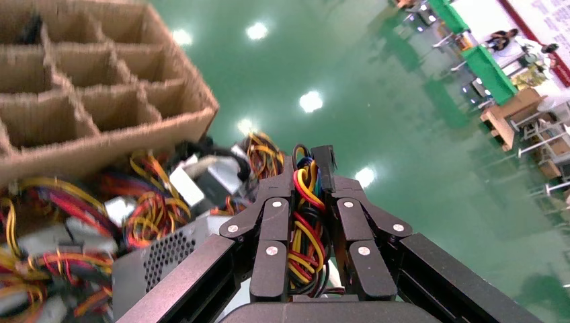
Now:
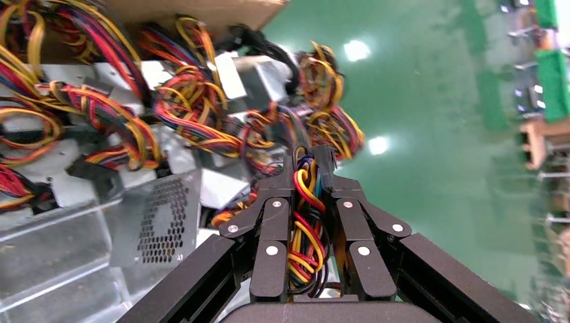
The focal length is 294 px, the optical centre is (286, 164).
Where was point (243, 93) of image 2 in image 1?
[201, 196]
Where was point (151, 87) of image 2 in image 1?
[119, 224]
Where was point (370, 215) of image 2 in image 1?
on the gripper
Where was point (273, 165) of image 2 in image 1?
hidden
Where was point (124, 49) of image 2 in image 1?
[87, 203]
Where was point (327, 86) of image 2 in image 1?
[273, 163]
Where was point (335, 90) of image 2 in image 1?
[281, 165]
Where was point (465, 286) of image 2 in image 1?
on the gripper
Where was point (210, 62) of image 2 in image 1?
[164, 183]
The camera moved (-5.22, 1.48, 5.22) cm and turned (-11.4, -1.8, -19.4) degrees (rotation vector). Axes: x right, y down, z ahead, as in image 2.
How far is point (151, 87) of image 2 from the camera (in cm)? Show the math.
Match in image 1: (119, 224)
Lens distortion: small
Without the rotation = (119, 224) rotated by (11.4, 1.8, 19.4) degrees = (131, 109)
Parallax in y = 109 - 87 = 22 px
Pixels from centre = 109 - 164 = -55 px
Depth = (focal length * move down - pixels from centre * move ahead) / parallax = (294 * 1.48 - (-55) * 5.22) / 22 = (435.12 - (-287.1)) / 22 = 722.22 / 22 = 32.8 cm
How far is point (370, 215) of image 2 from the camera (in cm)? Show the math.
Match in image 1: it moves with the camera, so can't triangulate
Depth ≈ 10.8 cm
